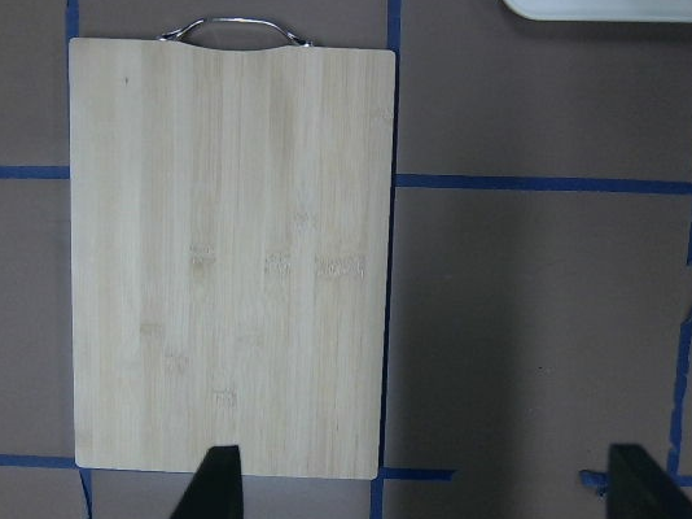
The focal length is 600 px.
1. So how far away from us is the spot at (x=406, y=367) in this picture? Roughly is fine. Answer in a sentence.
The spot at (x=406, y=367) sits about 475 mm away.
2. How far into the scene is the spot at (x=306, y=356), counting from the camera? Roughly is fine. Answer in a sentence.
It's about 464 mm away.
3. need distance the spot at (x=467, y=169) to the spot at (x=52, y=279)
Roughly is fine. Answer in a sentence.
It comes to 330 mm.
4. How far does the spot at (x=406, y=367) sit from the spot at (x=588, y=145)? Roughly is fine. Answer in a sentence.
It comes to 220 mm.
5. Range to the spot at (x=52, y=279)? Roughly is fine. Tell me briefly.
Roughly 476 mm.
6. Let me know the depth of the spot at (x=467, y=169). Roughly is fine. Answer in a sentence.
It's roughly 449 mm from the lens.
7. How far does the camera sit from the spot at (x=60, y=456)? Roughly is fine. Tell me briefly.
499 mm or so.
